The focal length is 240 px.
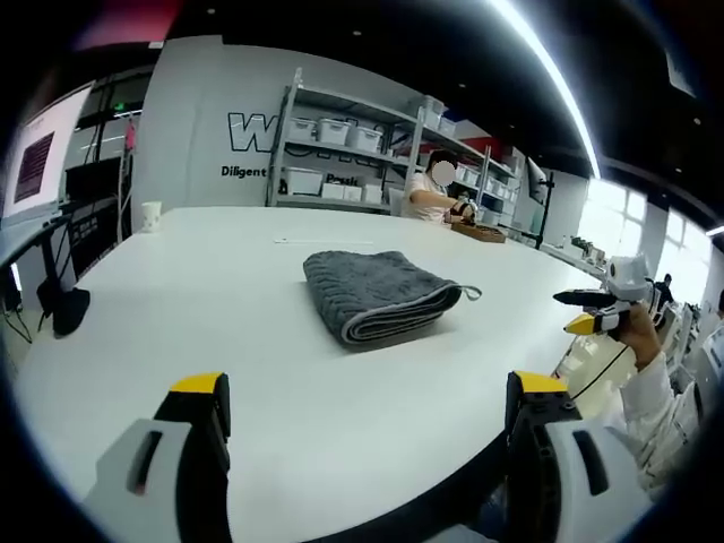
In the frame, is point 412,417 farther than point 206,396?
Yes

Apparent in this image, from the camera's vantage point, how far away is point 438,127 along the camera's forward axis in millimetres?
2683

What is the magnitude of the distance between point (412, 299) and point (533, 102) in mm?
3834

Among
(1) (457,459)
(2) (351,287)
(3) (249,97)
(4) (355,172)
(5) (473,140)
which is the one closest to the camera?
(1) (457,459)

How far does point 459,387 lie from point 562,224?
20.441 ft

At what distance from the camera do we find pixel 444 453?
0.144 m

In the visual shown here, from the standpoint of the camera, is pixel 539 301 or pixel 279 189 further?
pixel 279 189

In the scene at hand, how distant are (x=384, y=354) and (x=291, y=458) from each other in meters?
0.157

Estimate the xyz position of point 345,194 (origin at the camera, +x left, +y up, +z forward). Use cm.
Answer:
(24.1, 88.7, 262.3)

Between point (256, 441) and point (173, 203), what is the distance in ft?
9.298

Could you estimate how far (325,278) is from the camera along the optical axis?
322mm

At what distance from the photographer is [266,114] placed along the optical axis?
6.970 ft

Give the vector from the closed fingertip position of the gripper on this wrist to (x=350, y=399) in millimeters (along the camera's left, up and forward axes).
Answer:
(12, -63, 66)

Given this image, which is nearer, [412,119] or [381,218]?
[381,218]

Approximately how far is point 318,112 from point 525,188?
4850 millimetres

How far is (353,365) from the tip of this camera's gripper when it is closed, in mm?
120

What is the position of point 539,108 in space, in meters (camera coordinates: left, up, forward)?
(-2.548, 2.420, 2.186)

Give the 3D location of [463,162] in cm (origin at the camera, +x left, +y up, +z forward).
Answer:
(-175.4, 198.8, 376.8)

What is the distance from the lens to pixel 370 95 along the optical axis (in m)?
2.589

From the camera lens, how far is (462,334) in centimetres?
32.1

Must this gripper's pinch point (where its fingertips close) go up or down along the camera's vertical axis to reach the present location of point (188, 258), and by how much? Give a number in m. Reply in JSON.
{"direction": "up", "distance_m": 0.078}

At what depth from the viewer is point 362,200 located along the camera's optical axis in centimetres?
275.6

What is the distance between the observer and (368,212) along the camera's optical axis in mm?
3188

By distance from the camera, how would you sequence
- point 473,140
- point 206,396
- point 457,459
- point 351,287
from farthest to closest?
point 473,140, point 351,287, point 457,459, point 206,396

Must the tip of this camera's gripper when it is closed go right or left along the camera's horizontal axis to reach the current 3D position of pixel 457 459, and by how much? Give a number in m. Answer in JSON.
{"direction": "right", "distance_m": 0.075}

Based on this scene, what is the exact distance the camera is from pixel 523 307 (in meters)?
0.449

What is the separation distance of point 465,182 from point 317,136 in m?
2.293
